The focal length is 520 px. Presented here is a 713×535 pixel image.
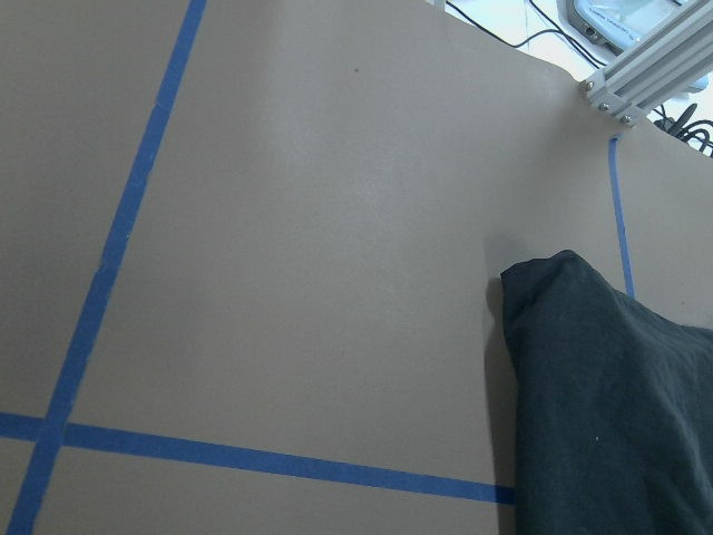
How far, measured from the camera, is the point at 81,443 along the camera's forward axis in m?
0.232

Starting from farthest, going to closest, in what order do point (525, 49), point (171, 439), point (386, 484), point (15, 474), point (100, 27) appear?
1. point (525, 49)
2. point (100, 27)
3. point (386, 484)
4. point (171, 439)
5. point (15, 474)

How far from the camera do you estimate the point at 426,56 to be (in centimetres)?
43.7

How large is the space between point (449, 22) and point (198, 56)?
0.245 meters

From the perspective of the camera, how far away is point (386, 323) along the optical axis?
326 millimetres

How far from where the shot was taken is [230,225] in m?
0.302

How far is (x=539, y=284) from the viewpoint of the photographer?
389 mm

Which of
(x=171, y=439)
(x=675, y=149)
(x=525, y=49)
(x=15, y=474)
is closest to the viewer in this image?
(x=15, y=474)

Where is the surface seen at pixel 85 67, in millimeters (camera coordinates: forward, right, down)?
(296, -156, -116)

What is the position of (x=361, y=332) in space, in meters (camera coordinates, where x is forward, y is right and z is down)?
(0.316, 0.003, 0.038)

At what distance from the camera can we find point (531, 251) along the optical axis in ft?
1.355

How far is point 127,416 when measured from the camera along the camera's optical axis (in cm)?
24.3

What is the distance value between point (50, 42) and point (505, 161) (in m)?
0.332

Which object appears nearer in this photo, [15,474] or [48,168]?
[15,474]

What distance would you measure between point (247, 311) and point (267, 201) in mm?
73

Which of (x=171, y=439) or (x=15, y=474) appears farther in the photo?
(x=171, y=439)

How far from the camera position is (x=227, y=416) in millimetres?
264

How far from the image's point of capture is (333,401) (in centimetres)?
29.2

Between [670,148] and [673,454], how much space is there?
361 mm

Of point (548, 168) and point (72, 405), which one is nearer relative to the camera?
point (72, 405)

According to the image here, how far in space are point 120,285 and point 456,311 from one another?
0.691 ft

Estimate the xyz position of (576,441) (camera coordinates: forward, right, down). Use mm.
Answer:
(345, 146, 114)

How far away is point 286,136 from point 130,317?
0.155 metres
